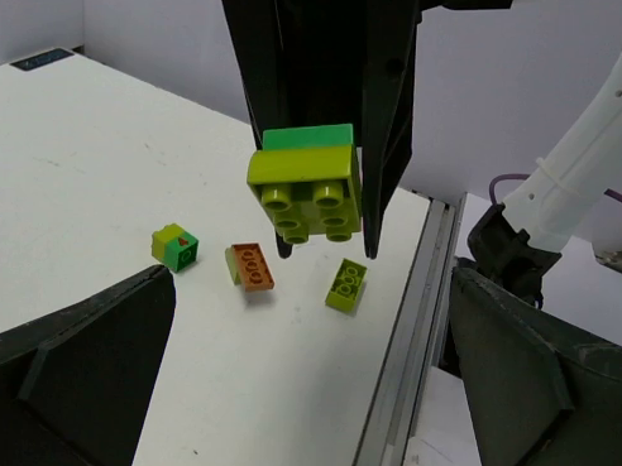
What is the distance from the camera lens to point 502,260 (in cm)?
50.6

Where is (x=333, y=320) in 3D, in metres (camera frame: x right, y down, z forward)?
(0.025, 0.097, 0.555)

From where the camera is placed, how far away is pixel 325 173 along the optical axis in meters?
0.147

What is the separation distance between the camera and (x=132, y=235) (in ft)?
1.883

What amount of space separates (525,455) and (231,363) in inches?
16.42

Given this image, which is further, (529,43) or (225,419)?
(529,43)

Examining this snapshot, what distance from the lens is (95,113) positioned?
744 millimetres

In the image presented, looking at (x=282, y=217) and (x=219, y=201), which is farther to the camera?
(x=219, y=201)

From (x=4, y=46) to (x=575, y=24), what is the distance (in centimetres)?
84.5

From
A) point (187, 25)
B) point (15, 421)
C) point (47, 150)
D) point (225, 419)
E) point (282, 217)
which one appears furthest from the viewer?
point (187, 25)

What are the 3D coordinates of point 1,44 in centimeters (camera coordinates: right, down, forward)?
(-47.7, -29.1, 76.6)

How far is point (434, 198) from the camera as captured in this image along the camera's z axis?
83.8 centimetres

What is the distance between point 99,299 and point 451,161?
76.8 centimetres

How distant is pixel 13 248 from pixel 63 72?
414mm

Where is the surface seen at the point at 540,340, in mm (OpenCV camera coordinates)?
(41, 19, 87)

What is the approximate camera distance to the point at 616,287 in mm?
738

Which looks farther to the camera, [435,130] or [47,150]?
[435,130]

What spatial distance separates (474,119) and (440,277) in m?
0.273

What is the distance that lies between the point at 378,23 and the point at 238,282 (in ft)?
1.314

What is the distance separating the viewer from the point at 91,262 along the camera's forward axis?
0.531m

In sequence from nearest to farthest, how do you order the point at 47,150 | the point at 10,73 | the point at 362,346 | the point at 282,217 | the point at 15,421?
the point at 15,421
the point at 282,217
the point at 362,346
the point at 47,150
the point at 10,73

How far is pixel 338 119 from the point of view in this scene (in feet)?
0.824

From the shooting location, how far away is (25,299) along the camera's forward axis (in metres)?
0.477
